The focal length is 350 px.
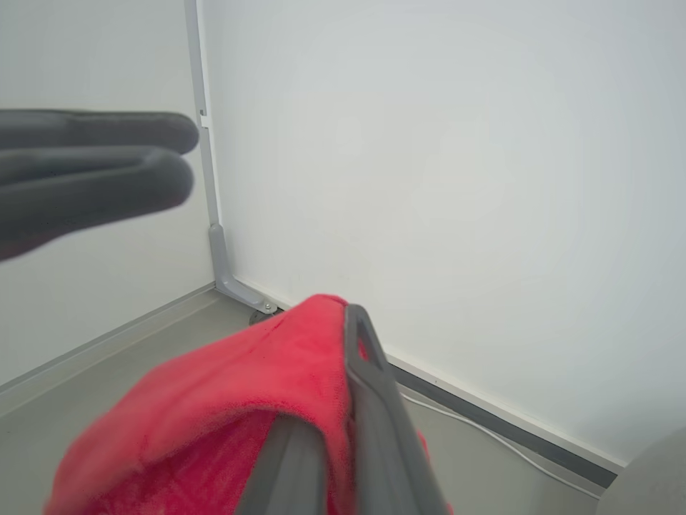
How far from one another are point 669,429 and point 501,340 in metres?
0.290

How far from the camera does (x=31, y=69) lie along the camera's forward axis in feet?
1.775

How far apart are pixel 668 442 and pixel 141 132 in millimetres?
627

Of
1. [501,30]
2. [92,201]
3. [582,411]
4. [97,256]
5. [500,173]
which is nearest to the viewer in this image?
[92,201]

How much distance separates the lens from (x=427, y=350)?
0.760 m

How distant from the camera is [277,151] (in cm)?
78.4

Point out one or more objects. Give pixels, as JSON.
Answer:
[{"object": "cloth", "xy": [223, 394]}]

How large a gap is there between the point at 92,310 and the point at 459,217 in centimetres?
77.3

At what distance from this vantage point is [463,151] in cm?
57.5

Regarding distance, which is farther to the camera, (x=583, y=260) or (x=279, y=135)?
(x=279, y=135)

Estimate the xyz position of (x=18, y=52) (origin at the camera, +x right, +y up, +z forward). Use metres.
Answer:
(-0.485, 0.307, 0.522)

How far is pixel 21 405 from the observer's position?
0.670 meters

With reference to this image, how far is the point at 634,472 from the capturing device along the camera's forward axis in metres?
0.449

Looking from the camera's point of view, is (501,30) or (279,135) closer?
(501,30)

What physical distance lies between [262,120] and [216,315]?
0.540 meters

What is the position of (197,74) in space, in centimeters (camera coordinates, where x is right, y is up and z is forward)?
(-31.3, 39.2, 78.0)

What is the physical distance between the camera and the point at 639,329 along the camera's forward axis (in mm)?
521

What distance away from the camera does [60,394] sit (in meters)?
0.708
